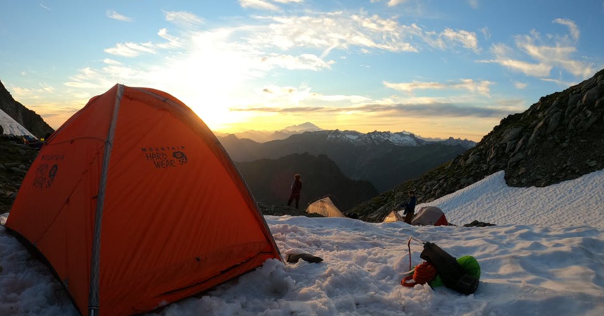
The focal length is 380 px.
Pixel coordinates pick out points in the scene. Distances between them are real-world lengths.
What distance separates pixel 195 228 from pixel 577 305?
561 cm

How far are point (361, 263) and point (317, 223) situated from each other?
4.11 m

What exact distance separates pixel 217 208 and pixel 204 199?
11.6 inches

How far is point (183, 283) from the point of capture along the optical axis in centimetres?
560

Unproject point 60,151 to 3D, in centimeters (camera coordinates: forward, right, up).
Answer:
(694, -469, 13)

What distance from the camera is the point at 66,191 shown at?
597 centimetres

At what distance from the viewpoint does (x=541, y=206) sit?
89.9 ft

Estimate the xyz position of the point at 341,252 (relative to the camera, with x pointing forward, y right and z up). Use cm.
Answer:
(851, 88, -214)

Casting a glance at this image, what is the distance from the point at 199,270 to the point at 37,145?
17787mm

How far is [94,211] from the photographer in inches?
207

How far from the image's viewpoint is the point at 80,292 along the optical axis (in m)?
4.81

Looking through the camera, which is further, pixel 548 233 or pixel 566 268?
pixel 548 233

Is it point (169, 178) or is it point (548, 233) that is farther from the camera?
point (548, 233)

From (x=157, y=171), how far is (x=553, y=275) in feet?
24.5

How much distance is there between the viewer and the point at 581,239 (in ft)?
30.5

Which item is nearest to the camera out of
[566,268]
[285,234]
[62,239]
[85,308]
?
[85,308]

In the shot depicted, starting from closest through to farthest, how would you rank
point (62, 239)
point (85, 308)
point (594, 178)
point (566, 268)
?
point (85, 308)
point (62, 239)
point (566, 268)
point (594, 178)

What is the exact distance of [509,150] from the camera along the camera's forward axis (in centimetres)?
3710

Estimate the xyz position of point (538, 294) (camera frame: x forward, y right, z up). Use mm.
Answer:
(5733, 3443, -2008)

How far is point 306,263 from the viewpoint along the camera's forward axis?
24.3 feet

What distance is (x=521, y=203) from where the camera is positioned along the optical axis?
95.1 feet

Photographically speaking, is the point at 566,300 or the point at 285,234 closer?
the point at 566,300

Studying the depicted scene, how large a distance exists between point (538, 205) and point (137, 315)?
2955cm
